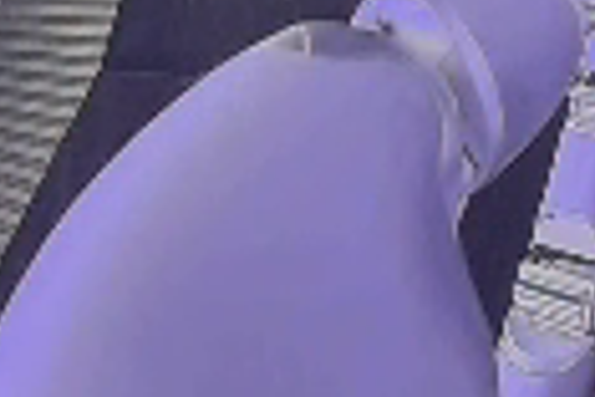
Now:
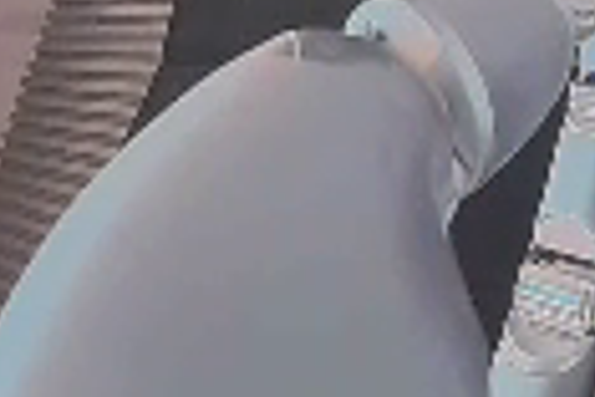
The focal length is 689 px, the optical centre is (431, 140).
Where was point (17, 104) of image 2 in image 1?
out of view
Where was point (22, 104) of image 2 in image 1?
out of view
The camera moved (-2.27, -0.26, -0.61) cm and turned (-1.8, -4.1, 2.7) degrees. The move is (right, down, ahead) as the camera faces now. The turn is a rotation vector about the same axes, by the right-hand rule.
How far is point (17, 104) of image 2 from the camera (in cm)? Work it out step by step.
In image 1: out of view, so can't triangulate
Estimated depth ≈ 137.2 cm
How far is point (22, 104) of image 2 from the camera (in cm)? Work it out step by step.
In image 1: out of view, so can't triangulate
Estimated depth ≈ 136.1 cm
